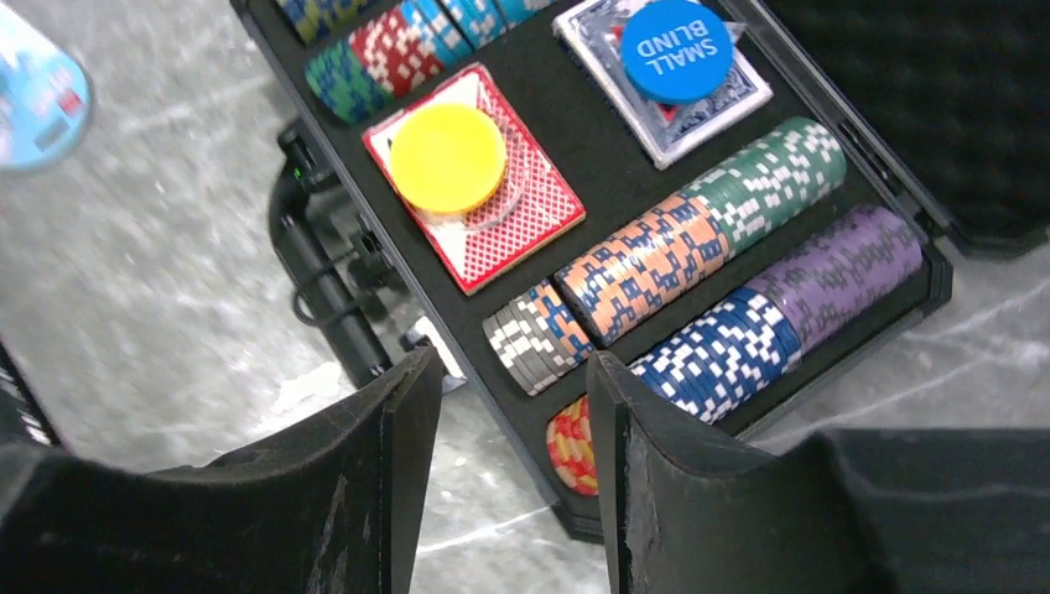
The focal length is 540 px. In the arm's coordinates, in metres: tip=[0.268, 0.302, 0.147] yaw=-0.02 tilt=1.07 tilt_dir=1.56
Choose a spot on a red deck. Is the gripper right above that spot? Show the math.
Red deck: at (526, 229)
Where the gripper would land: (526, 376)
Error right in the picture ≈ 0.000 m
Error up in the picture ≈ 0.064 m
Picture right, in the arm's axes = (cos(yaw), sin(yaw)) = (cos(-0.02), sin(-0.02)) = (1.000, -0.020)
Picture up, in the arm's axes = (-sin(yaw), cos(yaw)) = (0.020, 1.000)
Move = error right * picture right + error up * picture up = 0.000 * (1.000, -0.020) + 0.064 * (0.020, 1.000) = (0.001, 0.064) m
Target = tip + move = (0.268, 0.302) + (0.001, 0.064) = (0.269, 0.366) m
Length of the move = sqrt(0.001^2 + 0.064^2) = 0.064 m
Lined up (within 0.02 m)? 0.064 >= 0.02, so no
